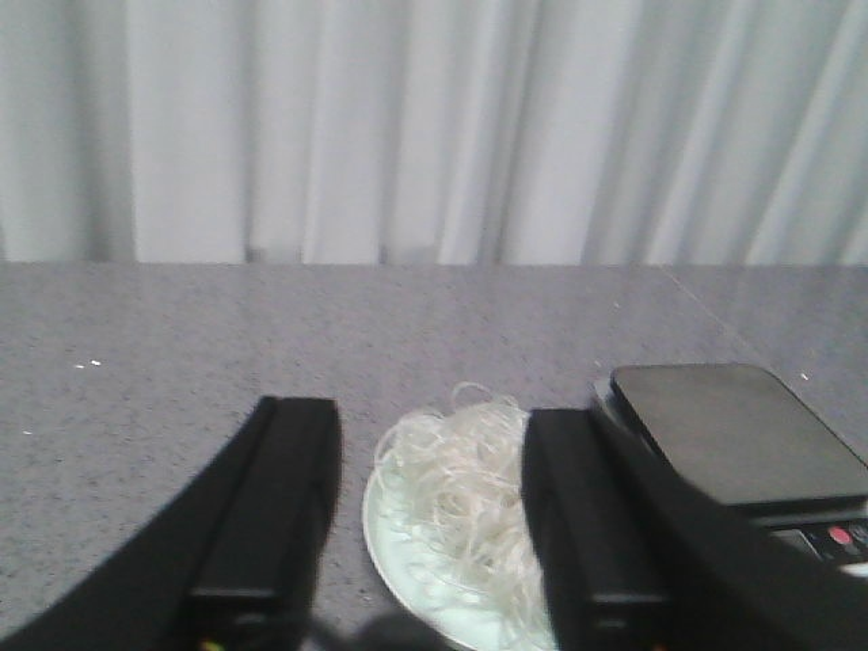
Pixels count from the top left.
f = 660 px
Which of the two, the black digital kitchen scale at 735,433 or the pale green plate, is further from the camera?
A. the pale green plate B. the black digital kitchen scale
B.
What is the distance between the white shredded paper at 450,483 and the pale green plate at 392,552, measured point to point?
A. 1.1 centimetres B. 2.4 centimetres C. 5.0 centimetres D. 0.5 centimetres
C.
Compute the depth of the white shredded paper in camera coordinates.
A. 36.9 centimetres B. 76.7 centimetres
A.
